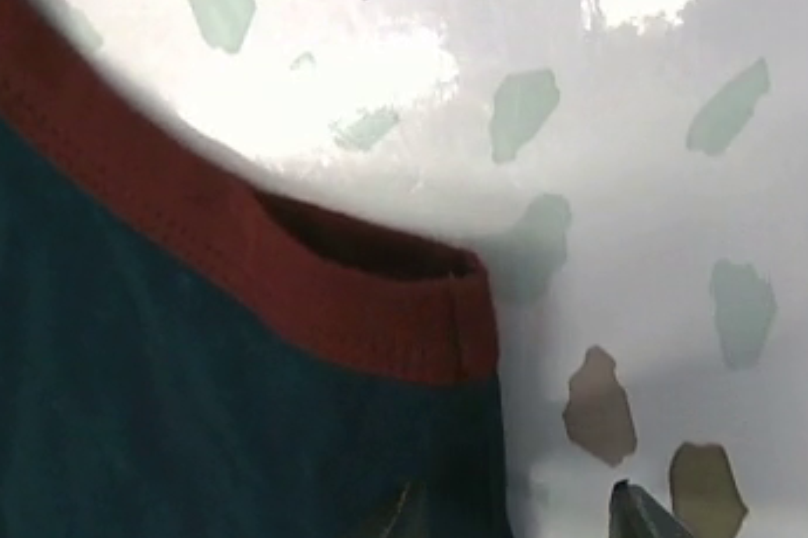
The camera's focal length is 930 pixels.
Input: Tell me how far the end effector's fingertips are from the navy cloth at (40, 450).
Output: Approx. 4.1 inches.
